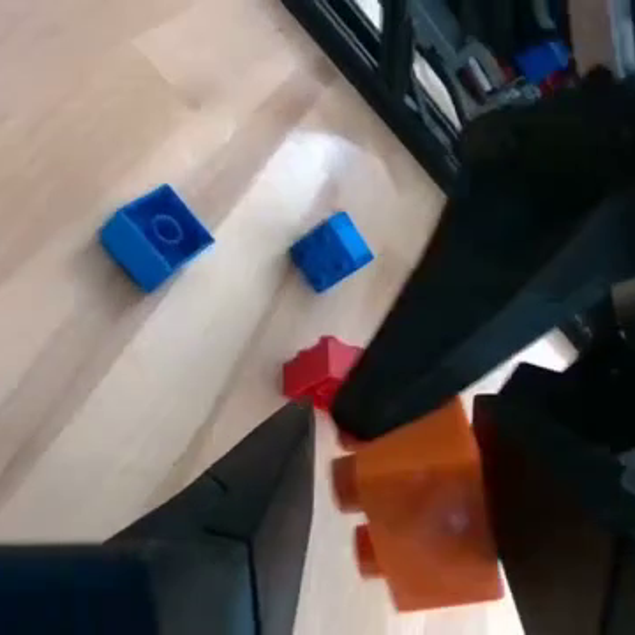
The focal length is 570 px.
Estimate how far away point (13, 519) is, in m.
0.168
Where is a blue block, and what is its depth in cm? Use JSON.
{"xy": [154, 235], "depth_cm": 22.3}
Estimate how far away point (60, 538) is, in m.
0.175
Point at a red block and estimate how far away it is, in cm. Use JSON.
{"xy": [314, 373], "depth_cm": 26.0}
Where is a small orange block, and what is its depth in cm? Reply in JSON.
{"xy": [408, 482], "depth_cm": 8.7}
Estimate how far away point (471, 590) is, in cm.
9.3
